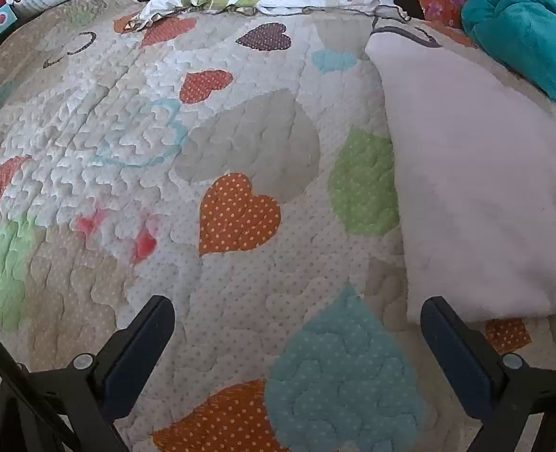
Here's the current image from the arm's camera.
Tell me: the spot at [170, 182] or the spot at [393, 391], which is nearer the camera? The spot at [393, 391].
How much is the distance from the spot at [170, 182] to the spot at [393, 391], in cm? About 19.7 cm.
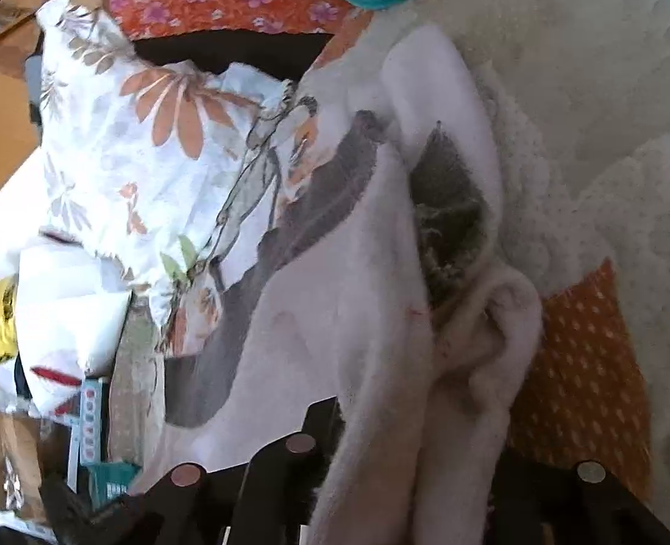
Tell me: the spot at [350, 483] or the spot at [119, 262], which is nearer the camera? The spot at [350, 483].
How much is the distance from the spot at [350, 483] to the spot at [276, 16], in cm? About 46.7 cm.
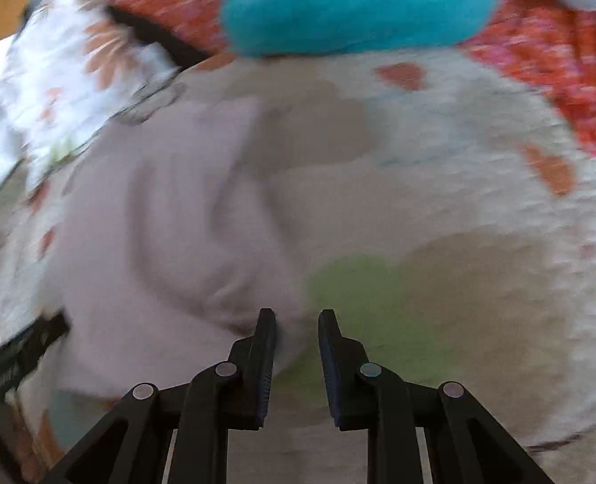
Tell me: the spot at [393, 194] or the spot at [430, 52], which is nearer the camera? The spot at [393, 194].
How much is the distance from the spot at [83, 385] to the spot at [393, 194], in cm? About 28.8 cm.
